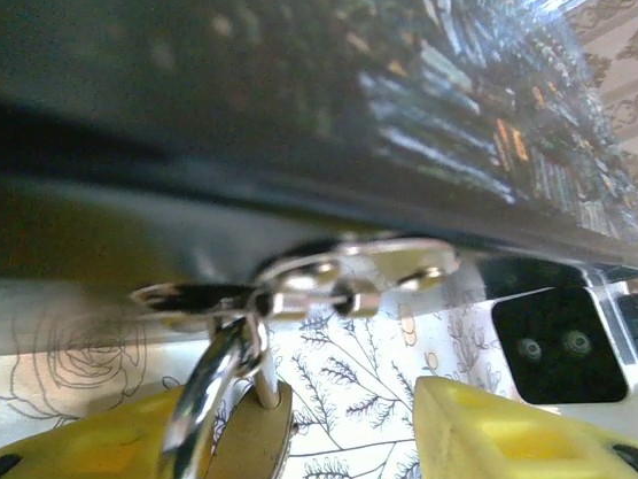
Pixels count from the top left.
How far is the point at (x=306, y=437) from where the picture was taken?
12.7 cm.
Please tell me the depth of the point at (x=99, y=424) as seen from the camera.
7.2 cm.
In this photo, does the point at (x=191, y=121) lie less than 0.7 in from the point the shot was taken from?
No.
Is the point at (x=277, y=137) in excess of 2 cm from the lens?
Yes.
